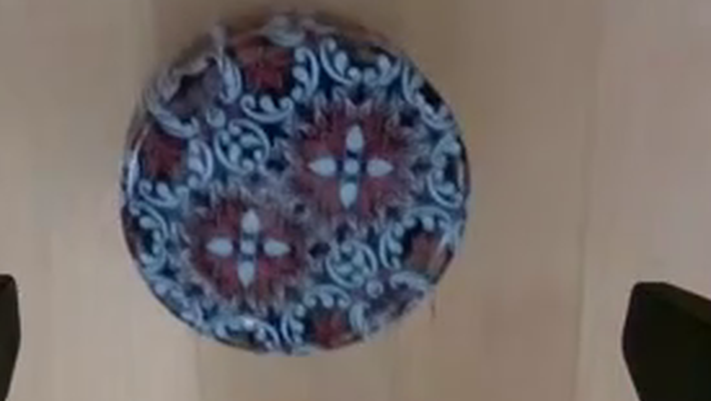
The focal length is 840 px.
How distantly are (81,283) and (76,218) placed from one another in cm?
1.6

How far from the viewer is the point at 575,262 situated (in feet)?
0.68

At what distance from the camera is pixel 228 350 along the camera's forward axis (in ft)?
0.66

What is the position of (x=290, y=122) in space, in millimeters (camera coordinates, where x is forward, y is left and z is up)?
(139, 11, 13)

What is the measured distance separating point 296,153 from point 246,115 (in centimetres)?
1.1

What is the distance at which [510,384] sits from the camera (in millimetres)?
219

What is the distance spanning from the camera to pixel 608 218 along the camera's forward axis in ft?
0.67

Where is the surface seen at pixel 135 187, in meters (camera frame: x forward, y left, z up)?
(0.140, 0.038, 0.002)

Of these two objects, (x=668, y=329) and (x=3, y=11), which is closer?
(x=668, y=329)

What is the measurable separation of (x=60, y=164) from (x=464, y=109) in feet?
0.29

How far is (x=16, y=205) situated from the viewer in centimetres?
17.6

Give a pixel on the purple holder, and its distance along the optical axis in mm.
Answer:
(296,179), 143 mm

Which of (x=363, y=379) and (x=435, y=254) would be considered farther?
(x=363, y=379)

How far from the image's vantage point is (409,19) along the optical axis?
0.18 metres

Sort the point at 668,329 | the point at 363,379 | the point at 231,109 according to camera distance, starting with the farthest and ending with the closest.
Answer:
the point at 363,379 > the point at 231,109 > the point at 668,329

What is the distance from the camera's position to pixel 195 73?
5.35 inches

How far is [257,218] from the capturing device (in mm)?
145

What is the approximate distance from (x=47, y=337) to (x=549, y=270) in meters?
0.12
